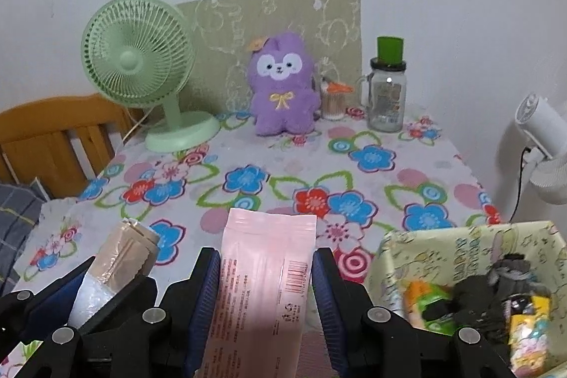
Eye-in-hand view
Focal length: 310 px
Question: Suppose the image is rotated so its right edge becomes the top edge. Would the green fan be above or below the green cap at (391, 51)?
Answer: below

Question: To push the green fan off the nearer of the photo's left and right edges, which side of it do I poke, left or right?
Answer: right

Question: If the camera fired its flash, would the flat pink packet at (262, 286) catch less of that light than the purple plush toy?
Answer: no

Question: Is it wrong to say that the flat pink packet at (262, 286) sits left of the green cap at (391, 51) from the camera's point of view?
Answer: no

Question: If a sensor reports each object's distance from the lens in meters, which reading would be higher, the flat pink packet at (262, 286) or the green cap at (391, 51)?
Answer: the green cap

